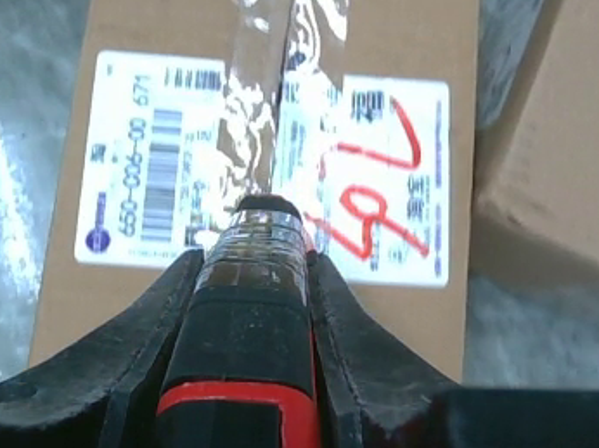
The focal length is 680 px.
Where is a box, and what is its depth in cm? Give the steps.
Pixel: (283, 37)
Endpoints: (76, 86), (472, 107)
Apparent span = √((472 - 76)² + (107 - 86)²) = 397 px
Physical span ≈ 14.6 cm
Depth = focal length · physical span / apparent span = 680 · 14.6 / 397 = 25.0 cm
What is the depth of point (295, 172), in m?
0.244
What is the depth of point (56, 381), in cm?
8.0
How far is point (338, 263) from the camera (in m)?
0.238
